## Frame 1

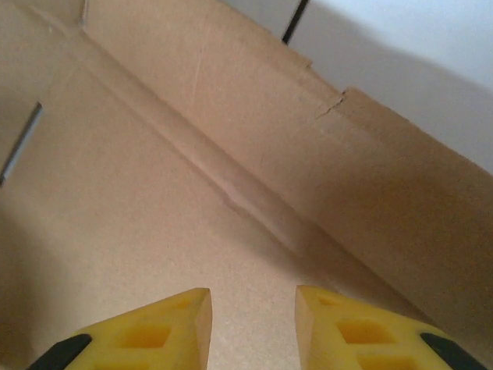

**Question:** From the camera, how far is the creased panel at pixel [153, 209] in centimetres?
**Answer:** 15.4

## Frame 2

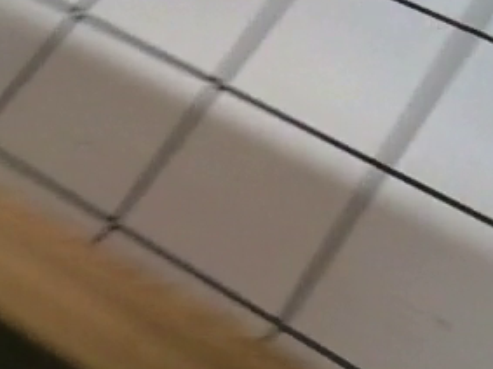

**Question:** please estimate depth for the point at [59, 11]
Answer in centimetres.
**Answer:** 41.5

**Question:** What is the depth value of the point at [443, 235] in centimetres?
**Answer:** 35.3

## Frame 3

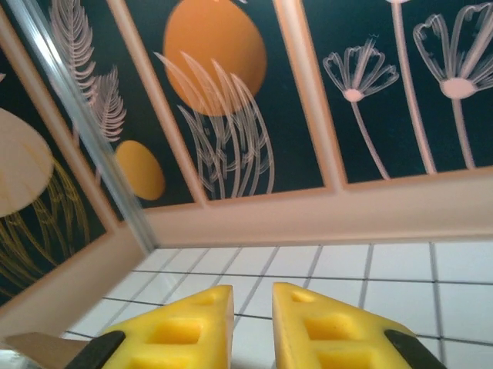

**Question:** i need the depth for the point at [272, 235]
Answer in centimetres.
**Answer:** 73.2

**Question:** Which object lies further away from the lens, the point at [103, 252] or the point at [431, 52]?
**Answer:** point at [103, 252]

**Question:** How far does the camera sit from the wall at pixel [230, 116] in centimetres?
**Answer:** 63.7

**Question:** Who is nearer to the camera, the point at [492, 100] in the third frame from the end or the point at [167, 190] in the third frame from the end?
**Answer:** point at [492, 100] in the third frame from the end

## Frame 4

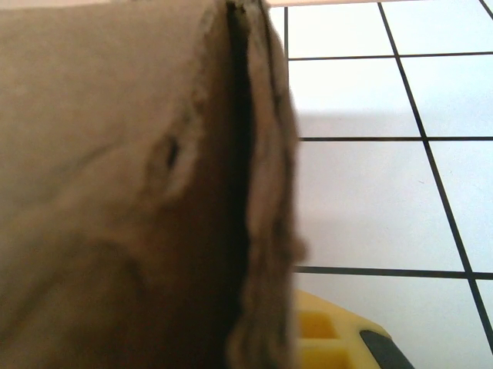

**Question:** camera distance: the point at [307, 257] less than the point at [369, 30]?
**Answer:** yes

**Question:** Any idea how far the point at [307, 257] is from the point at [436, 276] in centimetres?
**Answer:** 7.1

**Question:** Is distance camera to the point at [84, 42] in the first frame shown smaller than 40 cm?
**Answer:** yes

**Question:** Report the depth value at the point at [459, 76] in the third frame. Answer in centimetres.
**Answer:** 44.1

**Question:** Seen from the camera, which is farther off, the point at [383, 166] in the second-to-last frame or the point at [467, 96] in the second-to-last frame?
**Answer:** point at [383, 166] in the second-to-last frame

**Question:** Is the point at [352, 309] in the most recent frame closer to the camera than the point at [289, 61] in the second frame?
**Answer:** yes

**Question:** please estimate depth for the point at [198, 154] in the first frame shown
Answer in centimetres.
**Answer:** 14.7

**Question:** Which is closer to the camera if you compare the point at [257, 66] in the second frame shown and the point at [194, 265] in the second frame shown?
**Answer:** point at [194, 265] in the second frame shown

